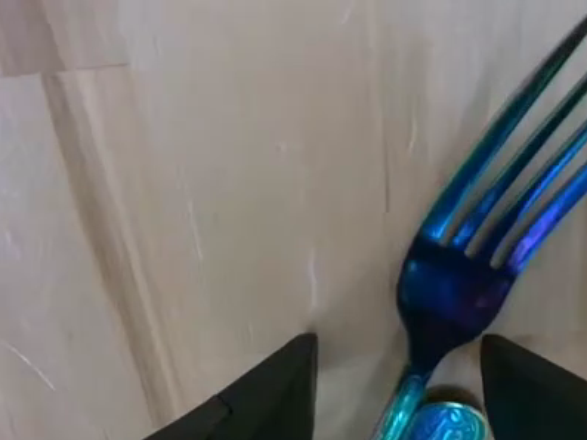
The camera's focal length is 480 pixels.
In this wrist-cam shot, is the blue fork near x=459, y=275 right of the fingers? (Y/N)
Y
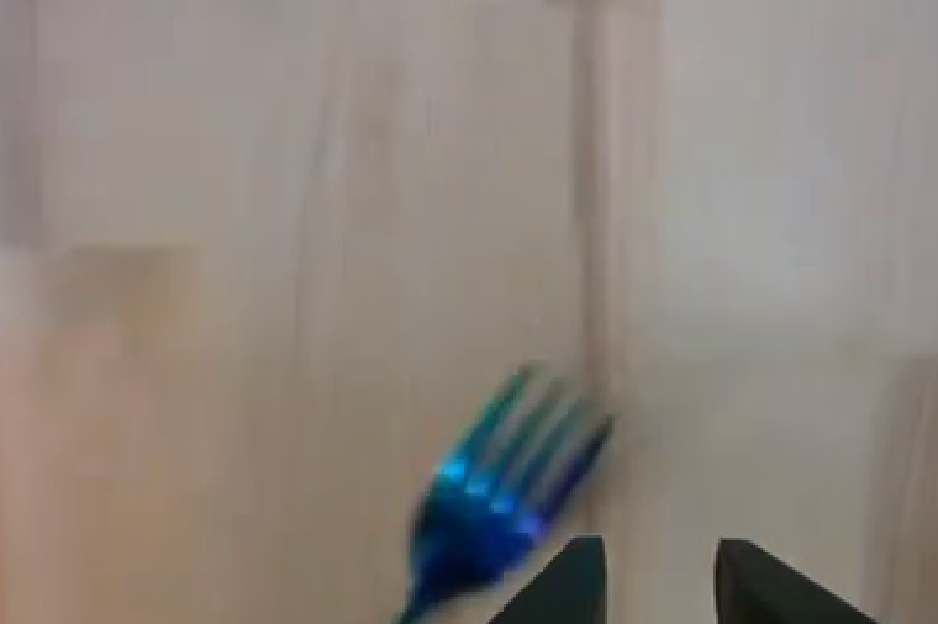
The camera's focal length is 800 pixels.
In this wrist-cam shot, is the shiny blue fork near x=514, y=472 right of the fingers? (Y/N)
N
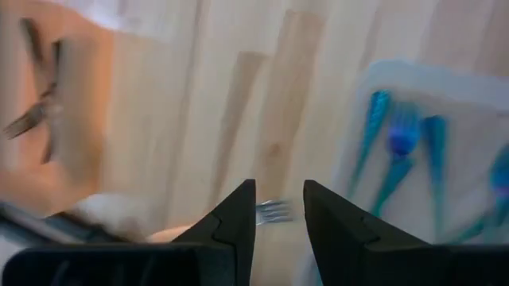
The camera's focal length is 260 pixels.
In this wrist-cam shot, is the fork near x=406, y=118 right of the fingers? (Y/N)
Y
